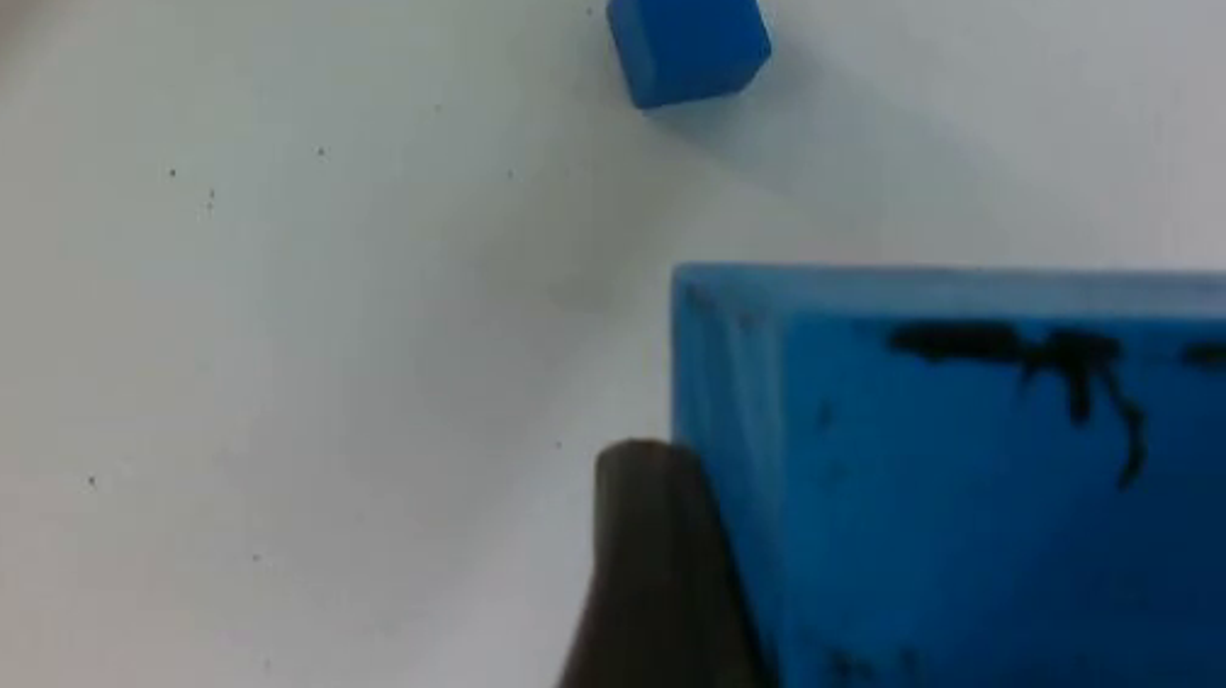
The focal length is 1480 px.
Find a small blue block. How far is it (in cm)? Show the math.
Pixel: (687, 30)
Edge pixels: (615, 41), (759, 12)
Apparent span = sqrt((759 - 615)^2 + (41 - 12)^2) = 147 px
Real span ≈ 3.6 cm
Depth = focal length * real span / apparent span = 1480 * 3.6 / 147 = 36.2 cm
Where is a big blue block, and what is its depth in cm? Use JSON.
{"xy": [969, 463], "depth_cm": 7.9}
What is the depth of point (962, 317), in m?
0.08
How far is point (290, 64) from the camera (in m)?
0.38
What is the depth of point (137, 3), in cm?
38.0
